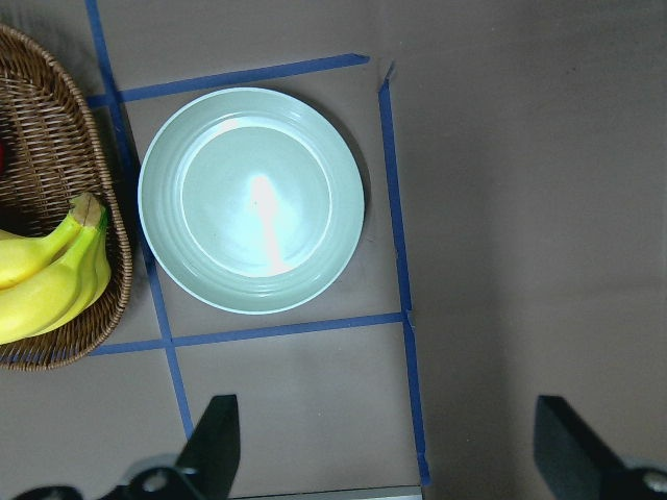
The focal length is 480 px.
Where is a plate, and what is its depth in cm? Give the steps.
Pixel: (251, 192)
Endpoints: (250, 88), (250, 313)
Size in pixels = 313 - 88 = 225 px
Physical size ≈ 19.8 cm
Depth = focal length · physical size / size in pixels = 480 · 19.8 / 225 = 42.2 cm
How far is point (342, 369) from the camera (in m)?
0.475
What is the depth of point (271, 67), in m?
0.414
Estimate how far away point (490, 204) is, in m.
0.436
